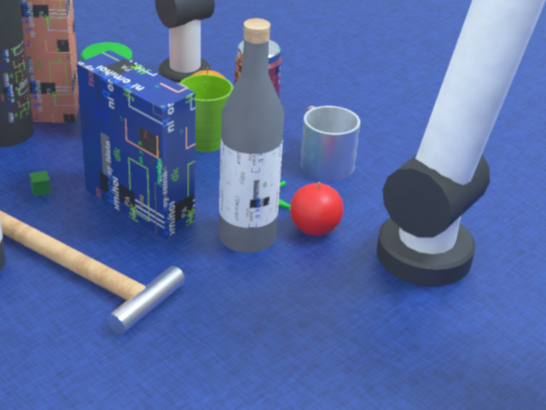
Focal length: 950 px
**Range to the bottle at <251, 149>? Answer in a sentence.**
It's roughly 44.7 in from the lens.

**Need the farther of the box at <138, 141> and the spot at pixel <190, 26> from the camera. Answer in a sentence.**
I'd go with the spot at pixel <190, 26>.

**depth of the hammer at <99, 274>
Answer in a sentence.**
The depth is 44.9 in.

